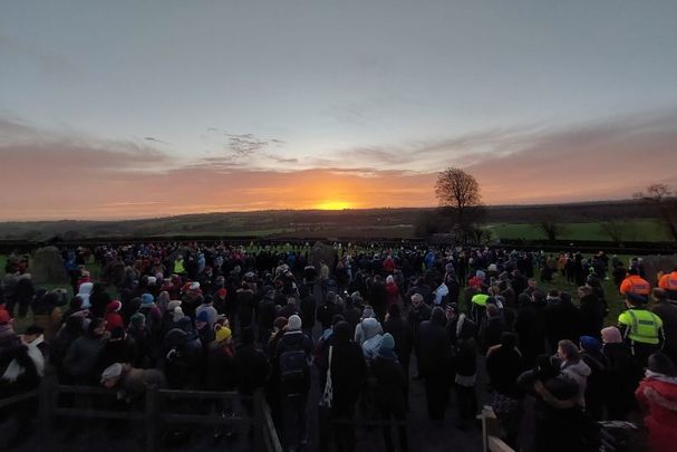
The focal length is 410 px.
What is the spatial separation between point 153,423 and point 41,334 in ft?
8.29

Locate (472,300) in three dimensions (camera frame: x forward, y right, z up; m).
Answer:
(10.28, 3.39, -1.89)

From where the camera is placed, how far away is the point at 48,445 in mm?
6512

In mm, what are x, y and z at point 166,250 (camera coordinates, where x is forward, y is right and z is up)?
(31141, -13178, -1883)

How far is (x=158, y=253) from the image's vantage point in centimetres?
2702

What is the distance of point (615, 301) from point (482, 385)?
37.5ft

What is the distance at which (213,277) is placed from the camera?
18.6 metres

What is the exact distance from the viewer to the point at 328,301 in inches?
371

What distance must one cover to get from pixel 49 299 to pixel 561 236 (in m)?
57.5

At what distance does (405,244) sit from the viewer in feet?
142

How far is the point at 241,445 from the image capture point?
6754 mm

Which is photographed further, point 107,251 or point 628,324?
point 107,251

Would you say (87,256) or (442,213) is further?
(442,213)

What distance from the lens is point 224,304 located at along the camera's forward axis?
11727 mm

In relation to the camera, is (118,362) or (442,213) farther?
(442,213)

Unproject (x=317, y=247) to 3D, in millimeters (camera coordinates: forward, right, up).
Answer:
(23875, -1247, -1247)

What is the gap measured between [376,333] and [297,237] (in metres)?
57.6

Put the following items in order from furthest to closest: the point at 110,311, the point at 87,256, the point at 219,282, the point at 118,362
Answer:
the point at 87,256, the point at 219,282, the point at 110,311, the point at 118,362

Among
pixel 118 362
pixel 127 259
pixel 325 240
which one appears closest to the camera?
pixel 118 362

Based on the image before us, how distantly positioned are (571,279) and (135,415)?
22.3 m

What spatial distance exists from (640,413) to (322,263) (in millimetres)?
14652

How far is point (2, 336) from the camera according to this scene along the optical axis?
6770 millimetres

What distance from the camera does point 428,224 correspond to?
200 ft
